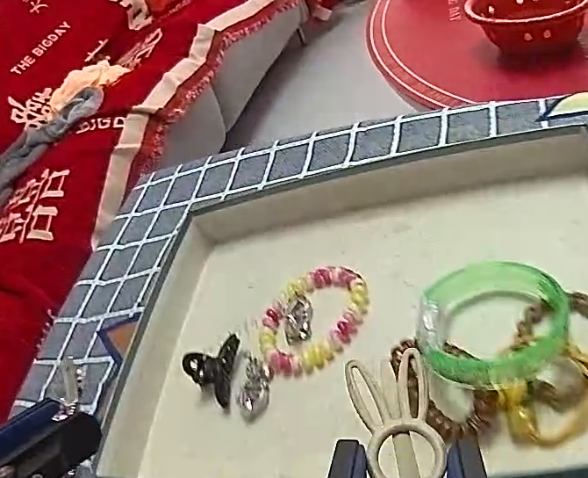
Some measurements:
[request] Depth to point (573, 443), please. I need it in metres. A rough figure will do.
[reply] Approximately 0.20 metres.
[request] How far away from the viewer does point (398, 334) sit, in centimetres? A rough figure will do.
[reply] Its depth is about 28 centimetres.
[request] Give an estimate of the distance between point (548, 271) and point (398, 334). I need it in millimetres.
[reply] My estimate is 89 millimetres.
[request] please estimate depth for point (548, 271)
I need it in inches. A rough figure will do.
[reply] 10 inches from the camera.
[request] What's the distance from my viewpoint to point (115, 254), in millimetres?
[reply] That's 505 millimetres.
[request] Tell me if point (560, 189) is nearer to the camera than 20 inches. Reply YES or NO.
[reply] YES
